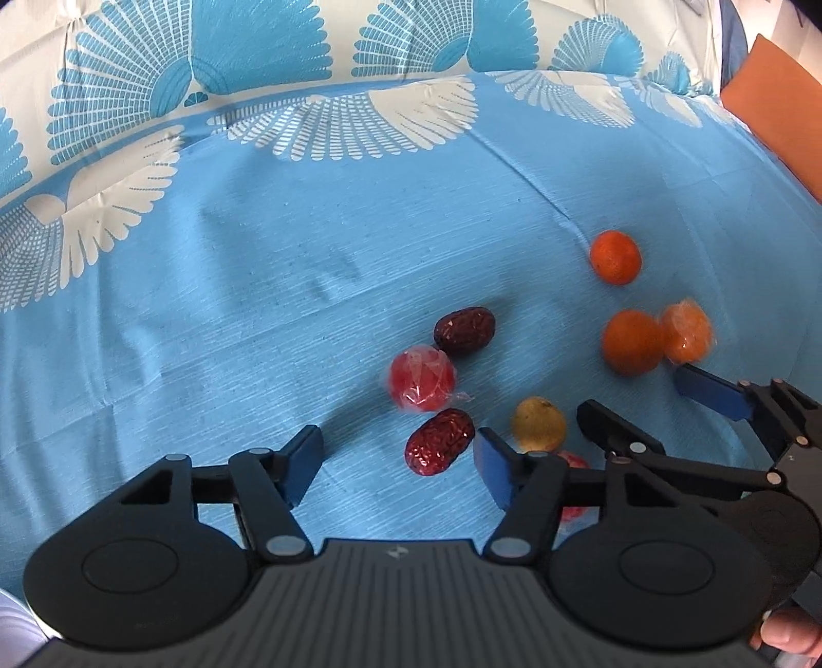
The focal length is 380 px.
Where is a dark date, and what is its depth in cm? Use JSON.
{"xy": [465, 330], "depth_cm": 18.0}
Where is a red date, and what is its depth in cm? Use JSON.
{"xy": [440, 442], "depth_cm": 14.8}
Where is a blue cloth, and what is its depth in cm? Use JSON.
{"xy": [257, 309], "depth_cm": 19.2}
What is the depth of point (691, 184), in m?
0.323
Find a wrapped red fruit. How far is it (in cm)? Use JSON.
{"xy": [423, 379], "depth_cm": 15.8}
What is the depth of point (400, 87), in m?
0.329
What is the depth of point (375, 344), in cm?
18.8
